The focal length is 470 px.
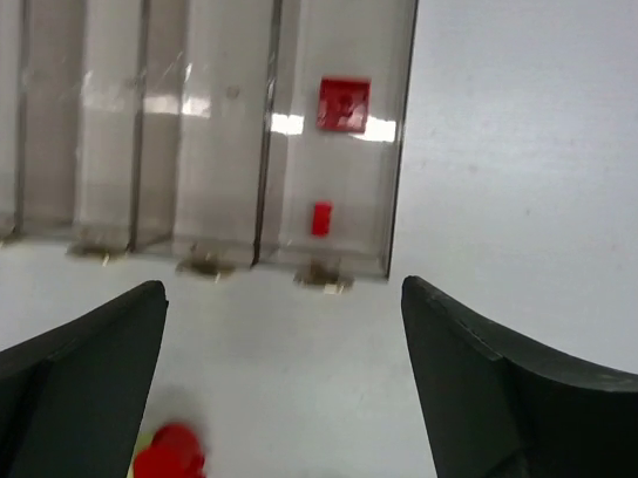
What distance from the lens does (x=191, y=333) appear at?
34.9cm

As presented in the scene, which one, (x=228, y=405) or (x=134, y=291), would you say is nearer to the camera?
(x=134, y=291)

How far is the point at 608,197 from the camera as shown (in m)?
0.306

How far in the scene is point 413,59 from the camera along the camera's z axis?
1.007ft

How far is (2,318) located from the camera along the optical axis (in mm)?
365

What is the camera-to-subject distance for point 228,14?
1.034 feet

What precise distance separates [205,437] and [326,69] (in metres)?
0.289

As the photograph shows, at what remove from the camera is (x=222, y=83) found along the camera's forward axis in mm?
322

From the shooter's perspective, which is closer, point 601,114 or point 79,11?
point 601,114

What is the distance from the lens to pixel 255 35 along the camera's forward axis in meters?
0.315

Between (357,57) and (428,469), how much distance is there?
0.971 feet

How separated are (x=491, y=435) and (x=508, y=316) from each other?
260 millimetres

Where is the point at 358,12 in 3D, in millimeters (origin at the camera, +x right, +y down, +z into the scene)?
(26, -152, 307)

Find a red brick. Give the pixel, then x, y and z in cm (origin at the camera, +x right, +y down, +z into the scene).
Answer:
(170,465), at (-10.1, 15.5, 31.3)

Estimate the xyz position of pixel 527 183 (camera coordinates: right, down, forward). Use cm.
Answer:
(13.7, -3.7, 31.0)

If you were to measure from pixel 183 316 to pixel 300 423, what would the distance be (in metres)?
0.119

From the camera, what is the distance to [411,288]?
0.138 meters
